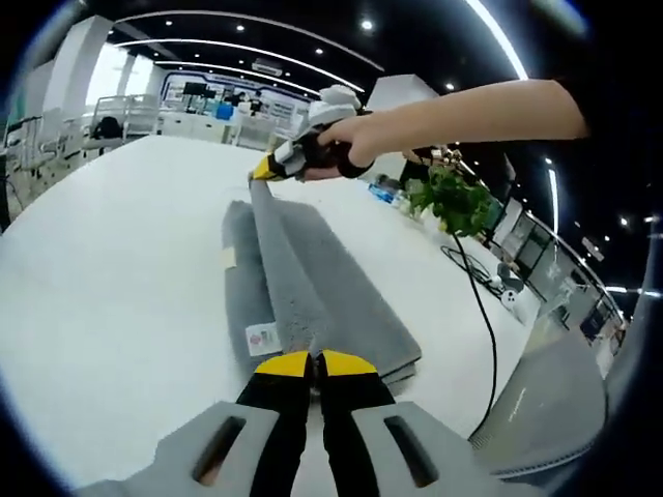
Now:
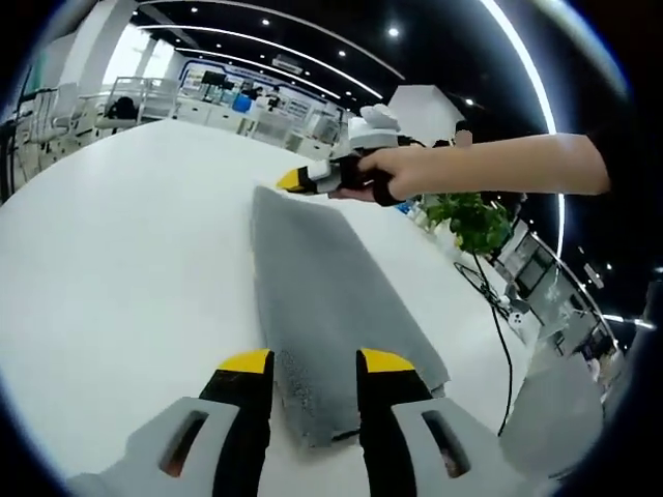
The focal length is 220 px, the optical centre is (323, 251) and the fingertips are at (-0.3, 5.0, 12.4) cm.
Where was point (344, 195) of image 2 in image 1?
[313, 175]
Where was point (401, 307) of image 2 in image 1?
[375, 296]
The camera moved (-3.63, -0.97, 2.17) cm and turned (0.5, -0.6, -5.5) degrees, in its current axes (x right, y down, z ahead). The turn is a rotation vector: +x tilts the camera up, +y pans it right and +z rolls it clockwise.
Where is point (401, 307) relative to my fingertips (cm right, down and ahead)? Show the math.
Match in image 1: (375, 296)
Lens distortion: too large to triangulate
Estimated depth ~ 27.8 cm
Right of the camera ~ 10.5 cm
Down from the camera ~ 7.5 cm
Offset = (right, down, depth) - fingertips = (10.5, 7.5, 27.8) - (-0.3, 5.0, 12.4) = (10.8, 2.5, 15.4) cm
If I closed now, would that point be between the fingertips? no
